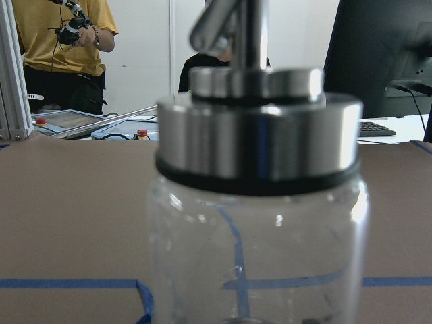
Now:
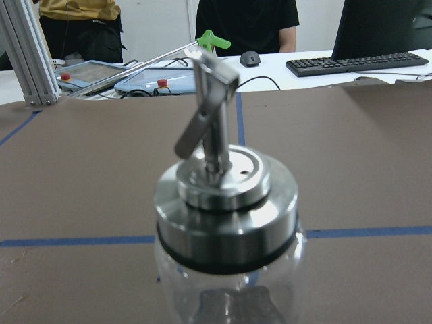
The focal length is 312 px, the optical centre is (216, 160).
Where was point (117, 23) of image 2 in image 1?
[100, 80]
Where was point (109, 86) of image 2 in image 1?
[85, 134]
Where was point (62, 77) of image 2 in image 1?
[37, 122]
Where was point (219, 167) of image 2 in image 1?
moved
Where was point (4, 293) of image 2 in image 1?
out of view
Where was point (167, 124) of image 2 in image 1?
[147, 165]
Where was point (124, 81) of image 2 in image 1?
[102, 129]
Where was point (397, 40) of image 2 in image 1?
[372, 105]
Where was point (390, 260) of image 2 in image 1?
[404, 313]
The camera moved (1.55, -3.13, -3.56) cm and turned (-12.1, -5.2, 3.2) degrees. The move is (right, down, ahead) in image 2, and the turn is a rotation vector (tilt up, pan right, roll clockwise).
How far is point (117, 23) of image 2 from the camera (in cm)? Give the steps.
In image 1: (100, 80)
Lens distortion: small
Corrected for the turn = (100, 80) rotated by (12.1, 5.2, -3.2) degrees = (117, 15)
Shift in y = 15 − 23 = -8 px, too small to triangulate
Depth ≈ 167.3 cm
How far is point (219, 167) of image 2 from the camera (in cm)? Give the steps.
In image 1: it moved, so can't triangulate
Depth ≈ 13.6 cm
